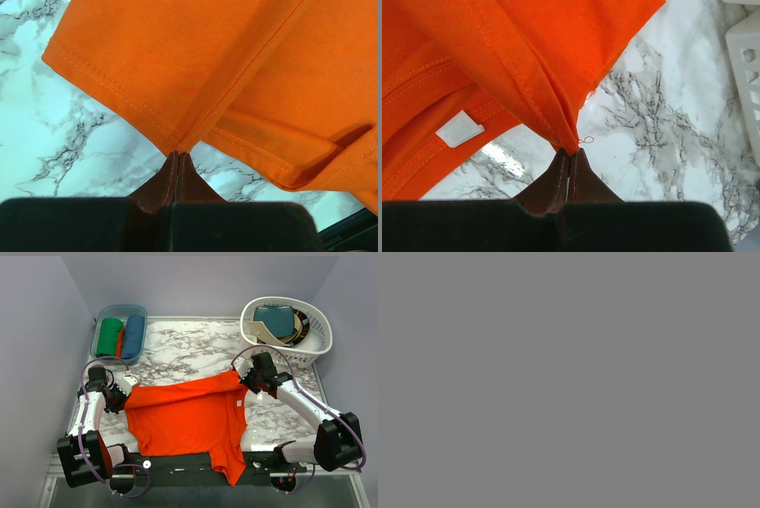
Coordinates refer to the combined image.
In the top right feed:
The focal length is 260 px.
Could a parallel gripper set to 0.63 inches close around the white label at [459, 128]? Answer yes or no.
no

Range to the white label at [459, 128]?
The white label at [459, 128] sits about 7.7 inches away.

